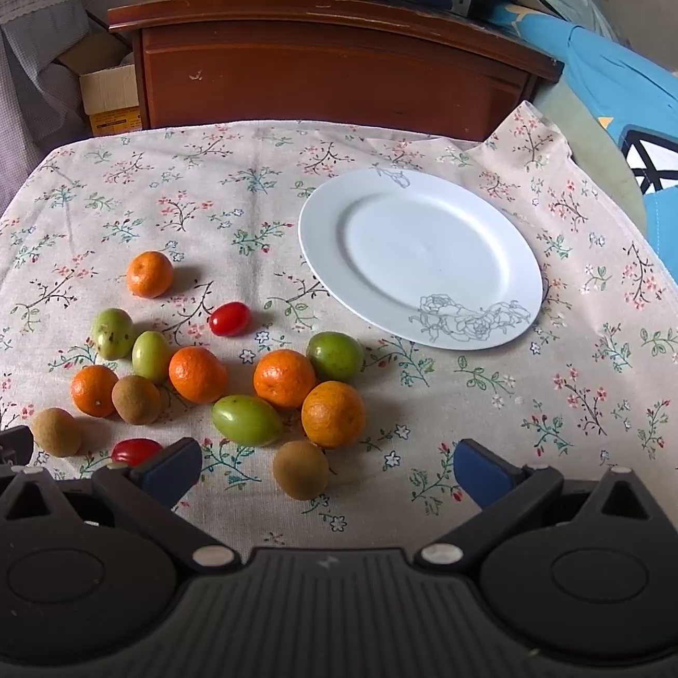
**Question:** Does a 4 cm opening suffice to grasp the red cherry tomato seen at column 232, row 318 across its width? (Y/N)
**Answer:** Y

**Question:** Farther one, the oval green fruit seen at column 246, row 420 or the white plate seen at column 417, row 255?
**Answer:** It would be the white plate.

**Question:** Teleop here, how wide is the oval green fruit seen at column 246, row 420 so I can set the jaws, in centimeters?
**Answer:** 3.6 cm or so.

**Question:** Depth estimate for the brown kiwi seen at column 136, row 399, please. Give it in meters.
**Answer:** Roughly 0.185 m.

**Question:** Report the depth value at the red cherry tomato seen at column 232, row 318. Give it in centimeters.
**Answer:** Around 23.4 cm.

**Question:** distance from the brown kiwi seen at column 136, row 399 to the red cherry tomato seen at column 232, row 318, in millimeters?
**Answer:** Roughly 78 mm.

